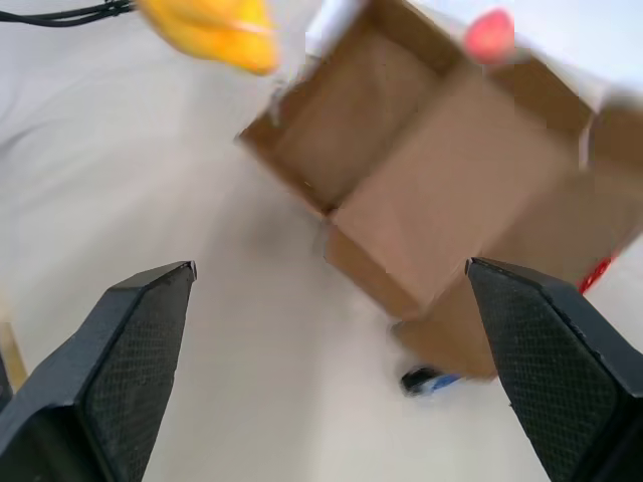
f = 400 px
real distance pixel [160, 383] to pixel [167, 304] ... 16 mm
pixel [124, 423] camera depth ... 63 mm
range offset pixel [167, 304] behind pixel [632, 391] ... 31 mm
